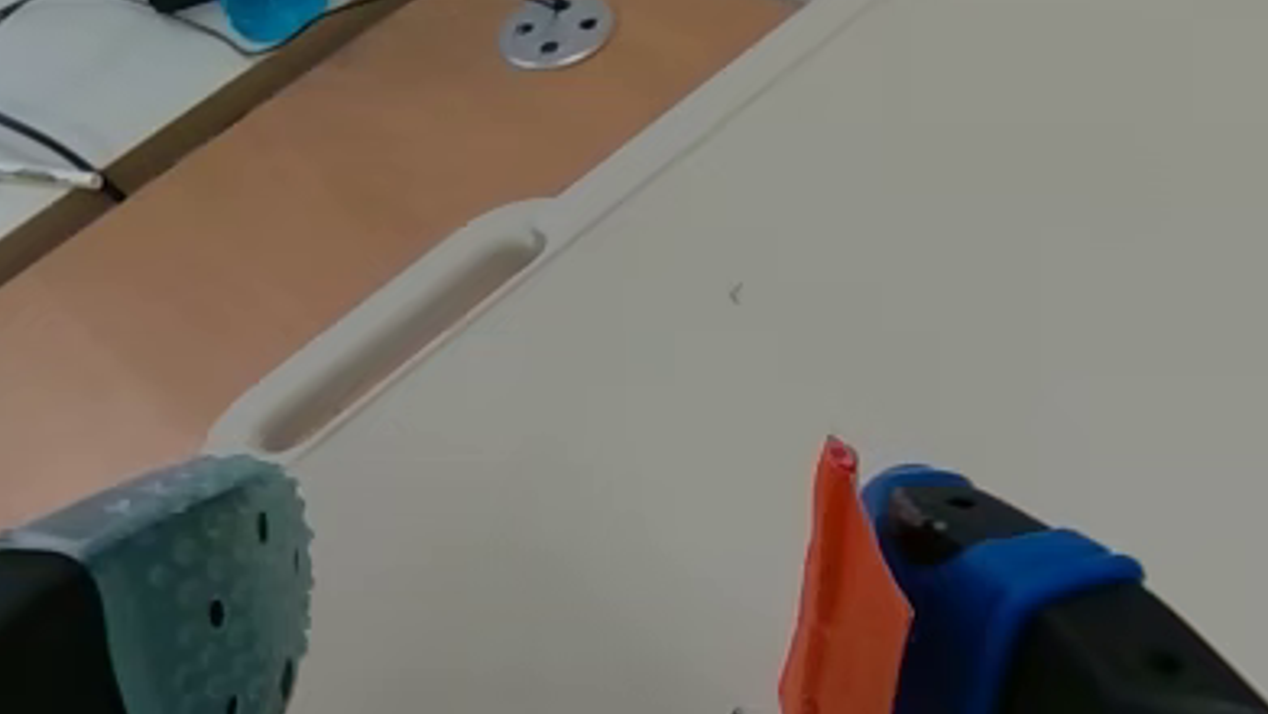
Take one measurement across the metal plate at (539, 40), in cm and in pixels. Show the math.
Real size ≈ 7.3 cm
Edge pixels: (501, 48), (610, 16)
Size in pixels = √((610 − 501)² + (48 − 16)²) = 114 px
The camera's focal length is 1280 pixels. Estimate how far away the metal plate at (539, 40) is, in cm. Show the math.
Distance from the camera = focal length × real size ÷ size in pixels = 1280 × 7.3 ÷ 114 = 82.0 cm
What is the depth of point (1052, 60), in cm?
39.2
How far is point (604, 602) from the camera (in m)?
0.311
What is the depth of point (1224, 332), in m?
0.323
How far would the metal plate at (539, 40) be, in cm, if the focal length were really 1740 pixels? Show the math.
Distance from the camera = focal length × real size ÷ size in pixels = 1740 × 7.3 ÷ 114 = 111.4 cm
